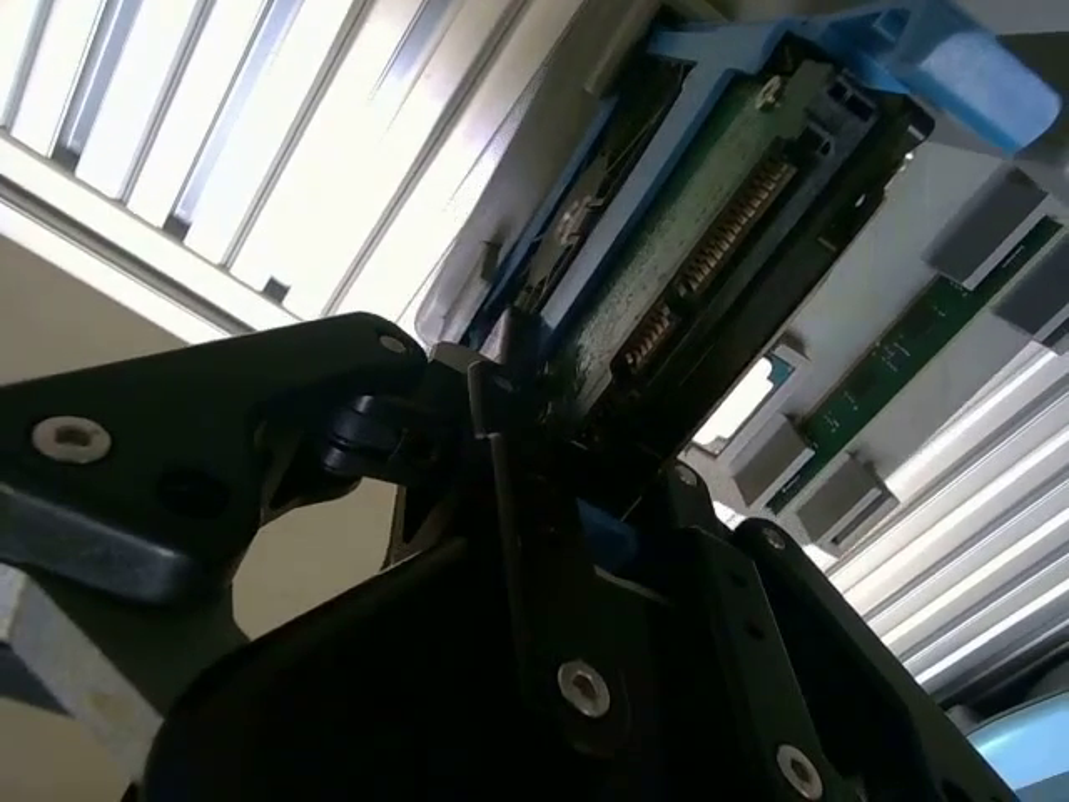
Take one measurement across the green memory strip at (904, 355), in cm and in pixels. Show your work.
Real span ≈ 1.8 cm
Opposite edges: (883, 335), (919, 370)
Span in pixels = sqrt((919 - 883)^2 + (370 - 335)^2) = 50 px
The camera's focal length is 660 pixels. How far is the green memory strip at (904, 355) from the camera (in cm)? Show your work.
Depth = focal length * real span / span in pixels = 660 * 1.8 / 50 = 23.8 cm
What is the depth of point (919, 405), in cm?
26.0
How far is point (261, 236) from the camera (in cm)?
24.4
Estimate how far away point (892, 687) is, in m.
0.09
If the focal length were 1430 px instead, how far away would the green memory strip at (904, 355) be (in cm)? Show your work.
Depth = focal length * real span / span in pixels = 1430 * 1.8 / 50 = 51.5 cm
